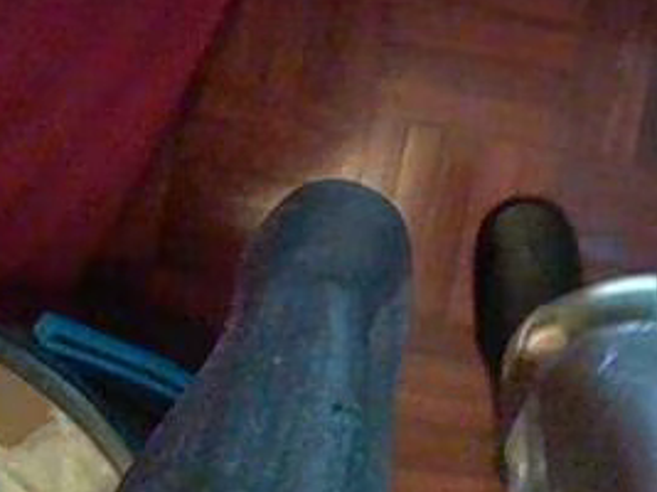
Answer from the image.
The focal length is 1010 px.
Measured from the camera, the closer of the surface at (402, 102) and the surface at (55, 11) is the surface at (55, 11).
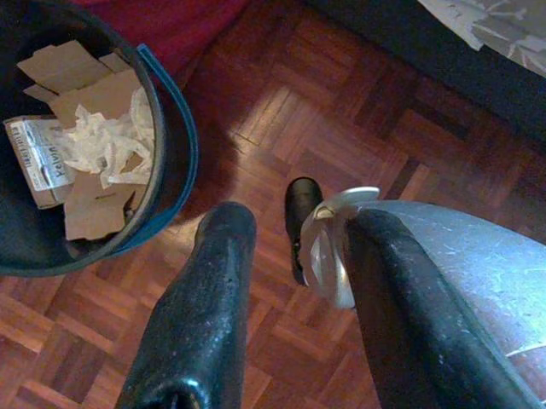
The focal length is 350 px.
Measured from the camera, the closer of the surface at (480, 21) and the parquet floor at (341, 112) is the surface at (480, 21).
